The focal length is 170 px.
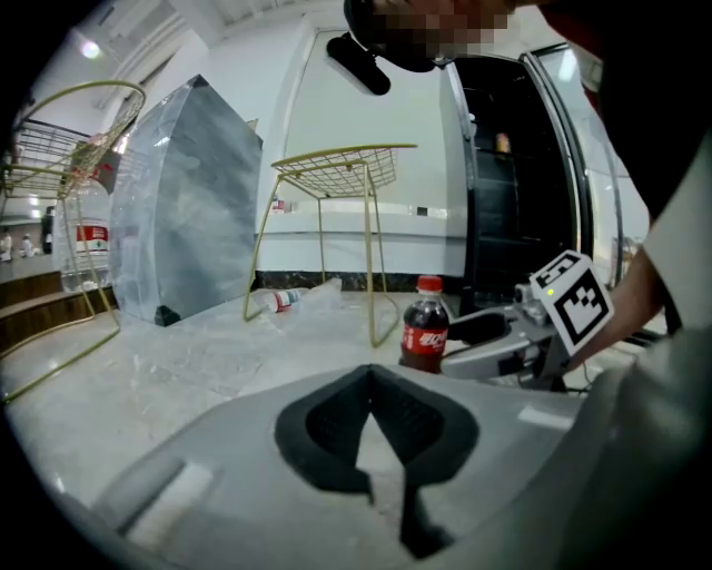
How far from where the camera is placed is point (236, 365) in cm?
22.5

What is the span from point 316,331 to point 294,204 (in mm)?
892

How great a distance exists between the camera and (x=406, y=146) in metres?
0.371

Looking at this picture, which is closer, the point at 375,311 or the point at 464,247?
the point at 464,247

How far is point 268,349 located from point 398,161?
3.843 ft

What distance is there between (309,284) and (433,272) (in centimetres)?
61.6

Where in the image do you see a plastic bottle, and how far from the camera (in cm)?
[277,300], 48.0 cm

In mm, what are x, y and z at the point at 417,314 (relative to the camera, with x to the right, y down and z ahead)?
(65, 39, 195)

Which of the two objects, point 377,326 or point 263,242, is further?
point 263,242

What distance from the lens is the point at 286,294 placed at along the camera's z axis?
1.670 feet

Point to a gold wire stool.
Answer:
(344, 168)

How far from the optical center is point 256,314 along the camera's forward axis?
447 millimetres

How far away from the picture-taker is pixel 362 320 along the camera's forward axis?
466mm

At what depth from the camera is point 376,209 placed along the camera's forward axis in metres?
0.607

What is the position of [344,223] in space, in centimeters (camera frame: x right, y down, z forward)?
(-9.1, -27.7, 75.7)

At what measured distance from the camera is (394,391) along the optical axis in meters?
0.072

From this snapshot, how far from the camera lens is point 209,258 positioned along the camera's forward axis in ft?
1.499

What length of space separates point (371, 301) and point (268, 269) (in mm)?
686

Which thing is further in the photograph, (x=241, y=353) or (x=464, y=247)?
(x=464, y=247)

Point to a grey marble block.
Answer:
(188, 199)
